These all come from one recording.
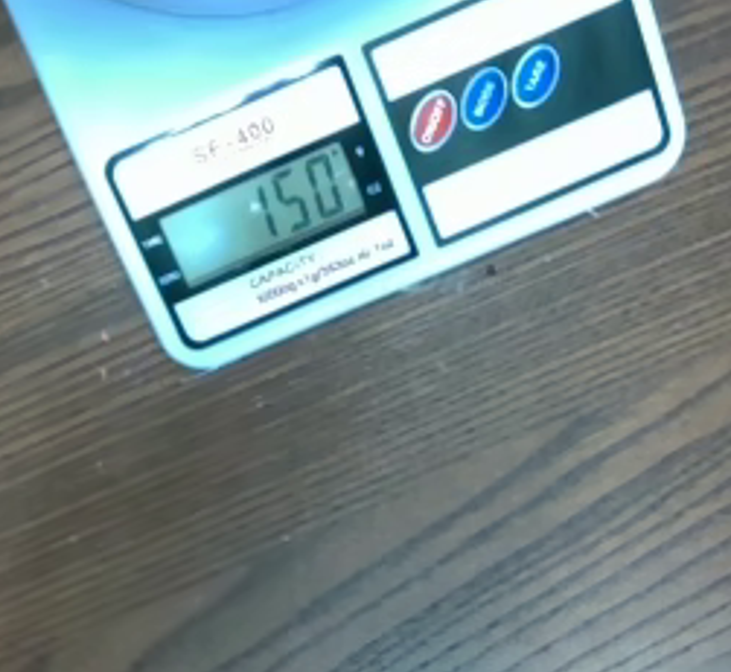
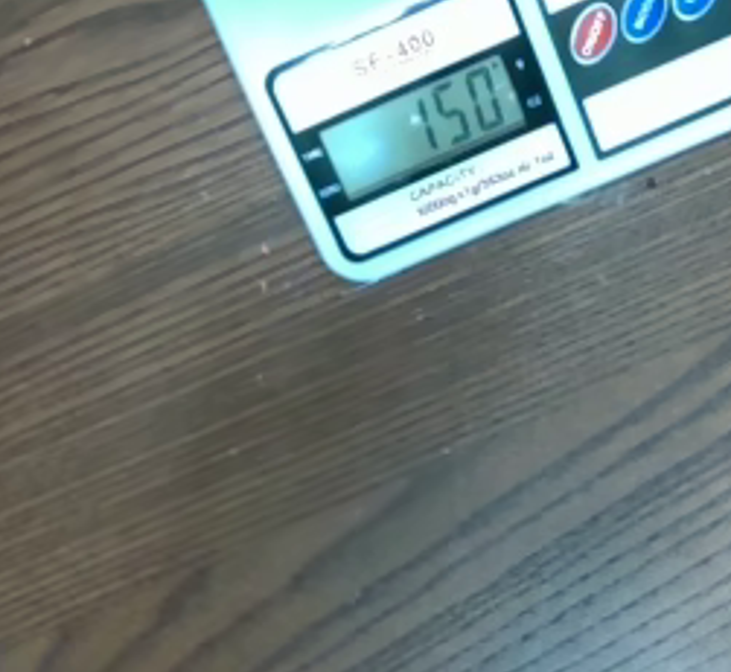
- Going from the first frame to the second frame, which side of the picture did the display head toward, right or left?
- Right.
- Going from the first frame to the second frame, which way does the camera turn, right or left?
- Left.
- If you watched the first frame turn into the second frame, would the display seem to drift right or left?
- Right.
